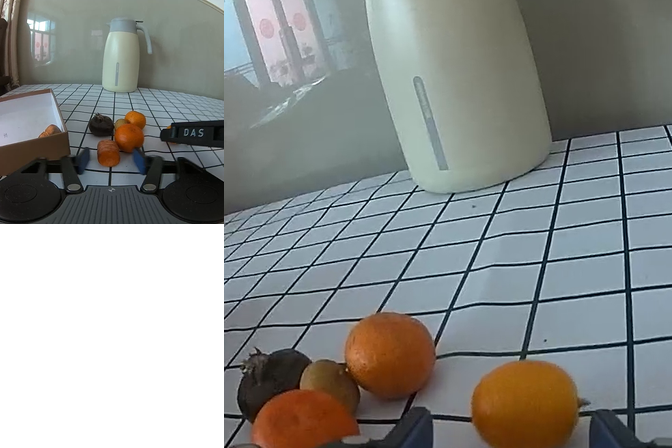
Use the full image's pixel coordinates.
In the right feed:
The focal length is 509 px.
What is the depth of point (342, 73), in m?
0.510
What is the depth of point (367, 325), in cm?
21.2
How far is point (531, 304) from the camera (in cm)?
25.9
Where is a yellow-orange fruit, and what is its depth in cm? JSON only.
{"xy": [526, 407], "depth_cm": 14.6}
